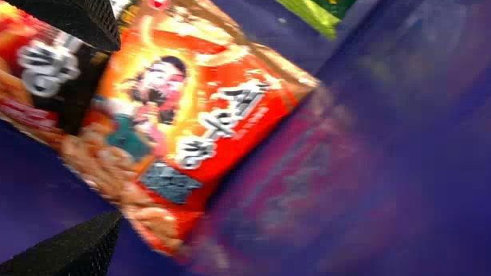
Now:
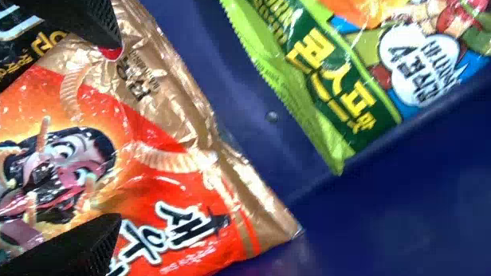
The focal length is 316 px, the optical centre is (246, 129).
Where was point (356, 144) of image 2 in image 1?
[338, 13]
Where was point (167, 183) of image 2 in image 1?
[223, 71]
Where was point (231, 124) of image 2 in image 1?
[255, 36]
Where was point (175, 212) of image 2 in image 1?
[233, 88]
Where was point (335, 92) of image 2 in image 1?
out of view
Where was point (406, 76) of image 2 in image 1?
out of view
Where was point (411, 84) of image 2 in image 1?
out of view
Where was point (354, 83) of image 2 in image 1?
out of view
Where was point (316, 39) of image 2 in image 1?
out of view
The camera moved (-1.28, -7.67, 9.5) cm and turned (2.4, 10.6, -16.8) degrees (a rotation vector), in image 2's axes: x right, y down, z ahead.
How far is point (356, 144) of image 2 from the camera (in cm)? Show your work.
Match in image 1: (338, 13)
Lens distortion: small
Corrected for the turn = (338, 13) rotated by (-2.4, -10.6, 16.8) degrees = (303, 54)
Disparity in y = 54 - 144 = -90 px
Pixels from centre = 54 - 129 = -75 px
Depth = (focal length × move down - pixels from centre × move ahead) / disparity = (316 × (-7.67) - (-75) × 9.5) / (-90) = (-2423.72 - (-712.5)) / (-90) = -1711.22 / (-90) = 19.0 cm
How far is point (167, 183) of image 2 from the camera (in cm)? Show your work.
Match in image 1: (223, 71)
Lens distortion: small
Corrected for the turn = (223, 71) rotated by (-2.4, -10.6, 16.8) degrees = (180, 70)
Disparity in y = 70 - 183 = -113 px
Pixels from centre = 70 - 129 = -59 px
Depth = (focal length × move down - pixels from centre × move ahead) / disparity = (316 × (-7.67) - (-59) × 9.5) / (-113) = (-2423.72 - (-560.5)) / (-113) = -1863.22 / (-113) = 16.5 cm
